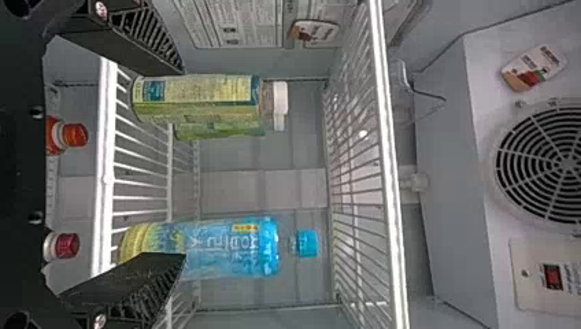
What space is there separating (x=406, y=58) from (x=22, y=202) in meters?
0.599

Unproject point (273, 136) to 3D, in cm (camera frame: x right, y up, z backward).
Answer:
(-4.8, 5.9, -65.3)

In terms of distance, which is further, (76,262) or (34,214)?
(76,262)

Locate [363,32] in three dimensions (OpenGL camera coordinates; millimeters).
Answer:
(87, 165, -374)

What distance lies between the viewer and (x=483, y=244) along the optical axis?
0.452 metres

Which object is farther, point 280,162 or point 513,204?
point 280,162

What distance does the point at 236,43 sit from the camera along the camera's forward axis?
48.8cm

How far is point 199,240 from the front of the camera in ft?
1.008

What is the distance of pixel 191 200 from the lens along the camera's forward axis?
23.50 inches

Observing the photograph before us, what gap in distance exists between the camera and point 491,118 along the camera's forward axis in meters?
0.452

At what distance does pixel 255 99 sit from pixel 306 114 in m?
0.329

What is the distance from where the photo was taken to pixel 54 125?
0.455 m

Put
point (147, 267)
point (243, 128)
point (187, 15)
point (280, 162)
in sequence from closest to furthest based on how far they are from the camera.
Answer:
point (147, 267) < point (187, 15) < point (243, 128) < point (280, 162)

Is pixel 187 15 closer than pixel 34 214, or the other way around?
pixel 34 214

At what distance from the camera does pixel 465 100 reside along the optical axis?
0.482 m

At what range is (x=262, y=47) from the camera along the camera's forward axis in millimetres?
503

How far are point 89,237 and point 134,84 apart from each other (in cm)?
43.6

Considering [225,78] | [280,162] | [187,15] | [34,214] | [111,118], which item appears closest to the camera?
[34,214]

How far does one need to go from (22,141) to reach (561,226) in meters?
0.529

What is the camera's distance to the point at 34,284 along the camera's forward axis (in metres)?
0.080

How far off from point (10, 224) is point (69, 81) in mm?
680

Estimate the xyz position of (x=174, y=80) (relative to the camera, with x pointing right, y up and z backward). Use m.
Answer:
(-0.136, 0.094, -0.336)

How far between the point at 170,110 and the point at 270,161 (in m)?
0.326
